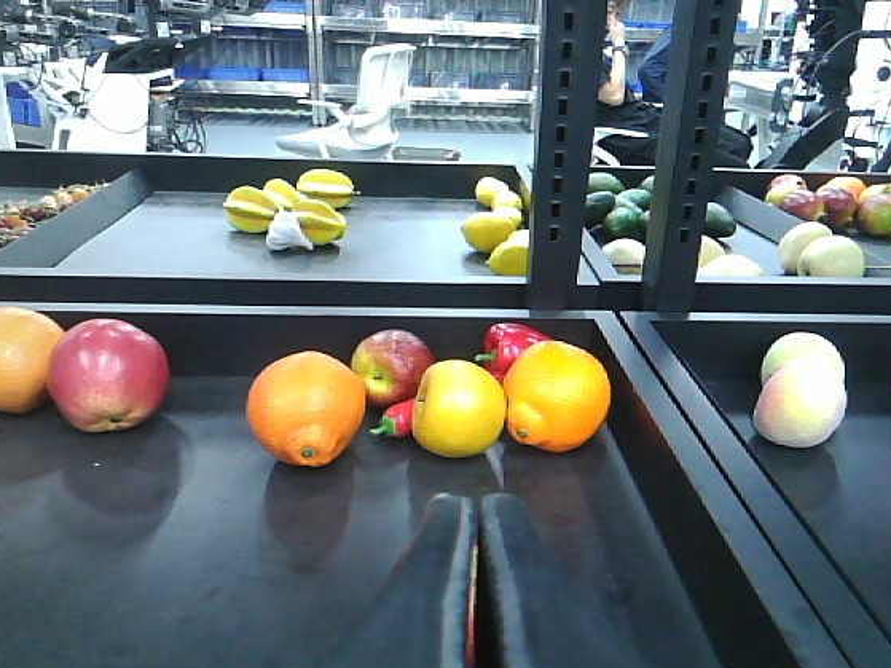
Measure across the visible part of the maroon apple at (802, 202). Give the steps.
Actual size ≈ 6.5 cm
Endpoints: (788, 196), (823, 211)
Size in the image = √((823 − 788)² + (211 − 196)²) = 38 px
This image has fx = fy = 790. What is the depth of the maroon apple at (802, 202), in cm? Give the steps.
Depth = focal length × actual size / size in the image = 790 × 6.5 / 38 = 135.1 cm
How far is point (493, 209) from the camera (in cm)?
141.6
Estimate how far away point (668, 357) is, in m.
0.732
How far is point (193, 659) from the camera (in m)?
0.460
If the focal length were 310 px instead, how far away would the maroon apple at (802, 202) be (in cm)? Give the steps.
Depth = focal length × actual size / size in the image = 310 × 6.5 / 38 = 53.0 cm
